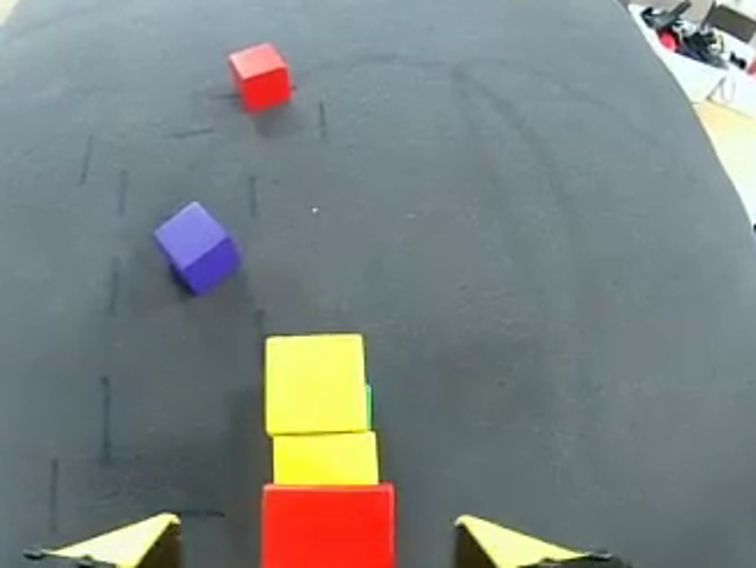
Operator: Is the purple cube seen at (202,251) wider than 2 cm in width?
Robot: Yes.
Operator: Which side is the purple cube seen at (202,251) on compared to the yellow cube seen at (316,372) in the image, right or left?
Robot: left
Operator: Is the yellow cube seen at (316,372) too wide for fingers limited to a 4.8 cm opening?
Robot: No.
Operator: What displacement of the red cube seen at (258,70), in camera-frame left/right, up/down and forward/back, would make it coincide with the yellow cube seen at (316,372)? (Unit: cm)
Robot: right: 3.6, down: 18.1, back: 12.6
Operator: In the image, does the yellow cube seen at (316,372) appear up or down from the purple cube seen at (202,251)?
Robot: down
